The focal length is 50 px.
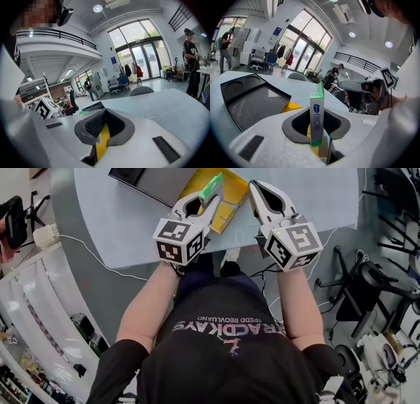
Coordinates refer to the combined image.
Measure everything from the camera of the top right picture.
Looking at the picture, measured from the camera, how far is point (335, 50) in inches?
185.73

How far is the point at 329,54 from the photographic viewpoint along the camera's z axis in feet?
14.780

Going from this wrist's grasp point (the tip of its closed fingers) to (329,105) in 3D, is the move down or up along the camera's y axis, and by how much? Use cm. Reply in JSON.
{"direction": "down", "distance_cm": 16.9}

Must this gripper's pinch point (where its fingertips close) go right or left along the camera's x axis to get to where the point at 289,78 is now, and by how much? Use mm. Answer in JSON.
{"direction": "left", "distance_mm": 320}

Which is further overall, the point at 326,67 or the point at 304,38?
the point at 326,67

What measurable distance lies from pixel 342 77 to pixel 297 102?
25.319 feet

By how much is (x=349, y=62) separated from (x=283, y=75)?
5.412m

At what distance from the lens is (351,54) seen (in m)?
3.830

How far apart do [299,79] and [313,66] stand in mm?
4153

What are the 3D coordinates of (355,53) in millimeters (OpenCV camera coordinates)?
(3917, -2893, 3568)

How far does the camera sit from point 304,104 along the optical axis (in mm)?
326

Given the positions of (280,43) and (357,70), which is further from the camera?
(357,70)

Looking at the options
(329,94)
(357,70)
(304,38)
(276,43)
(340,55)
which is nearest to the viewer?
(329,94)

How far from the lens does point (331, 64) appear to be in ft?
17.616

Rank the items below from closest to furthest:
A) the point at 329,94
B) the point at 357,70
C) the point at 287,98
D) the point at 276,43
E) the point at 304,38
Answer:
1. the point at 287,98
2. the point at 329,94
3. the point at 276,43
4. the point at 304,38
5. the point at 357,70

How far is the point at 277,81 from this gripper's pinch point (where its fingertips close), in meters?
0.443

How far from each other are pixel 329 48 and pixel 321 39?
3.631 feet

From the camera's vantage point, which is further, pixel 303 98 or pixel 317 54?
pixel 317 54

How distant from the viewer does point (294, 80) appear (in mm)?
580

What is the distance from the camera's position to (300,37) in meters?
2.567

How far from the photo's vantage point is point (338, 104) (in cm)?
54.7

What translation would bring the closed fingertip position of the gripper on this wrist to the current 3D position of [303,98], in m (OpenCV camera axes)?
(-0.100, 0.074, 0.265)

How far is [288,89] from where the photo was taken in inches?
14.95

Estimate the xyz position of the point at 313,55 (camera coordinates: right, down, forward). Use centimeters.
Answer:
(-10.1, -233.6, 393.6)

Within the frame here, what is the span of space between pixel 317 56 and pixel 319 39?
1479 mm

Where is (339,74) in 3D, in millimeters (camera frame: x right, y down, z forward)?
(3809, -1229, 6914)

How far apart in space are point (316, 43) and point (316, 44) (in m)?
0.065
